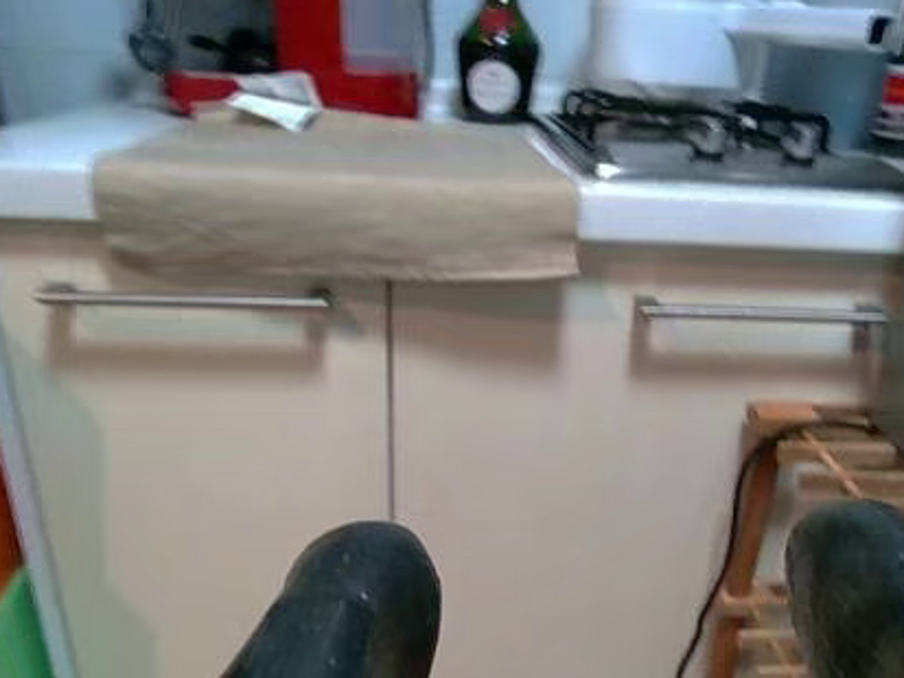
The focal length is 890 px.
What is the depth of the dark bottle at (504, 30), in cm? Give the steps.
True size ~ 7.5 cm
Edge pixels: (465, 30), (532, 30)
Size in the image = 532 - 465 = 67 px
Distance = focal length * true size / size in the image = 890 * 7.5 / 67 = 99.6 cm
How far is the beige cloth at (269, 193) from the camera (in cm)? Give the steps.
True size ~ 32.5 cm
Edge pixels: (95, 191), (576, 199)
Size in the image = sqrt((576 - 95)**2 + (199 - 191)**2) = 481 px
Distance = focal length * true size / size in the image = 890 * 32.5 / 481 = 60.1 cm
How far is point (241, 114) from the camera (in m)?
0.85
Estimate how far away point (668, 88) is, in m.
0.90
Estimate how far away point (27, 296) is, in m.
0.63
